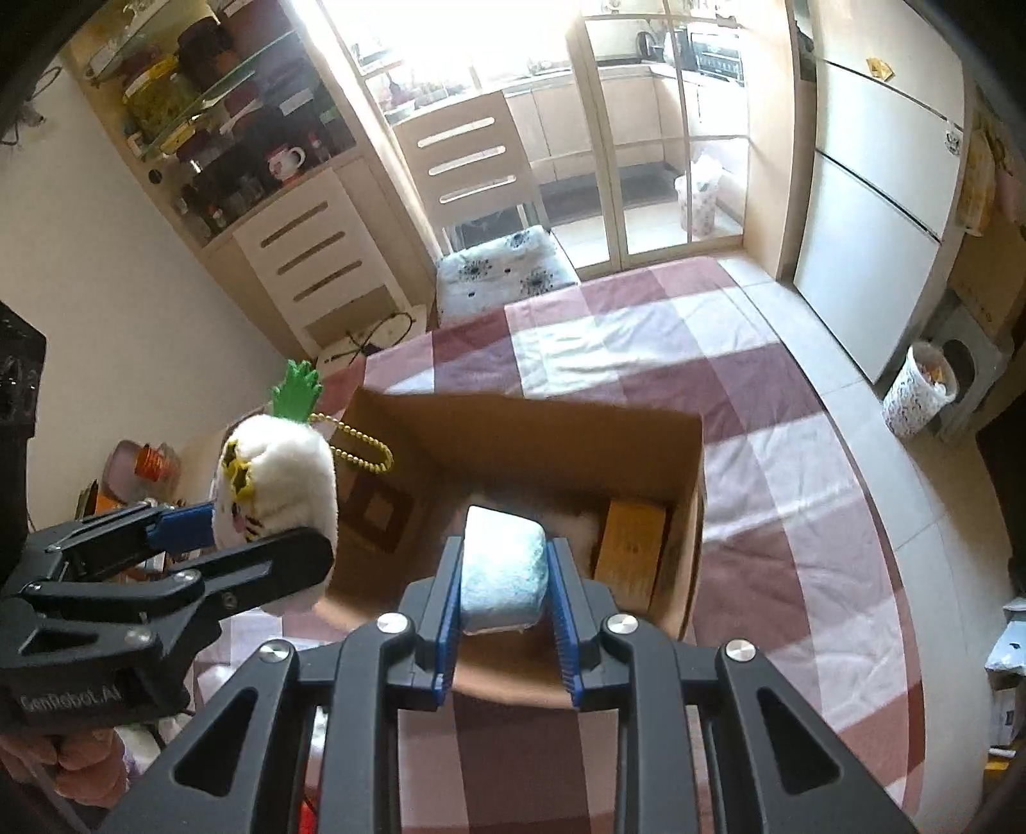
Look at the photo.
Operator: i need the depth for the pale blue soft pack at (x=504, y=583)
A. 10 centimeters B. 7 centimeters
Robot: A. 10 centimeters
Operator: Tell me if the pale blue soft pack at (x=504, y=583) would slide into a 1.1 centimeters opening without touching the sides.
A. Yes B. No
Robot: B. No
Operator: Camera-to-brown cardboard box at (x=454, y=447) range?
A. 30 centimeters B. 95 centimeters C. 53 centimeters
Robot: A. 30 centimeters
